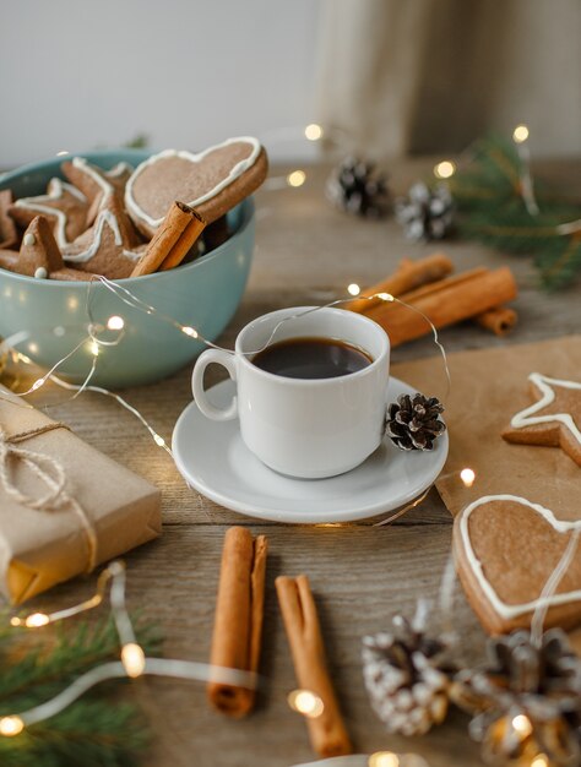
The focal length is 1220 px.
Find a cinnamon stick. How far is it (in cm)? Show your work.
Location: (239, 618)
Edge pixels: (232, 716), (246, 529)
Size in the image = √((246 − 232)² + (716 − 529)²) = 188 px
Physical size ≈ 7.5 cm
Depth = focal length × physical size ÷ size in the image = 1220 × 7.5 ÷ 188 = 48.7 cm
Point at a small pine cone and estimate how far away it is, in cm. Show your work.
Location: (407, 678)
Edge pixels: (396, 616), (418, 734)
Size in the image = √((418 − 396)² + (734 − 616)²) = 120 px
Physical size ≈ 4.5 cm
Depth = focal length × physical size ÷ size in the image = 1220 × 4.5 ÷ 120 = 45.8 cm
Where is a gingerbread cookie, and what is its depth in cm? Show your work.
Location: (195, 181)
Edge pixels: (125, 204), (266, 159)
Size in the image = √((266 − 125)² + (204 − 159)²) = 148 px
Physical size ≈ 7.5 cm
Depth = focal length × physical size ÷ size in the image = 1220 × 7.5 ÷ 148 = 61.8 cm
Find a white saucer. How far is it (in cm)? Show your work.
Location: (297, 496)
Edge pixels: (174, 457), (429, 484)
Size in the image = √((429 − 174)² + (484 − 457)²) = 256 px
Physical size ≈ 11.6 cm
Depth = focal length × physical size ÷ size in the image = 1220 × 11.6 ÷ 256 = 55.3 cm
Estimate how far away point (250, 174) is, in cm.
60.5
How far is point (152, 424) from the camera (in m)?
0.609
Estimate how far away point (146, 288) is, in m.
0.584
